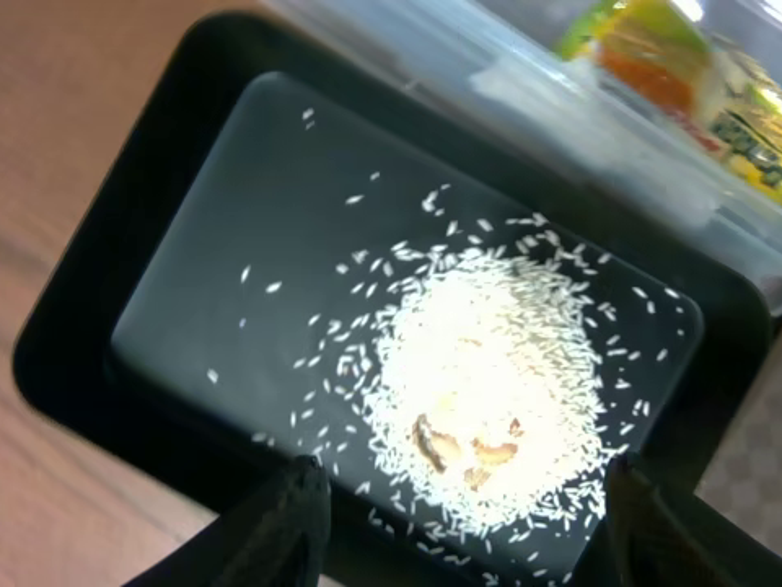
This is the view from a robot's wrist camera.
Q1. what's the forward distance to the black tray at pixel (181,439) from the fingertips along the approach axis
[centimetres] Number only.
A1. 12.0

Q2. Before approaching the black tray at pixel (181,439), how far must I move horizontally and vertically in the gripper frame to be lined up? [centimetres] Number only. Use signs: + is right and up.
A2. (-13.0, -9.7)

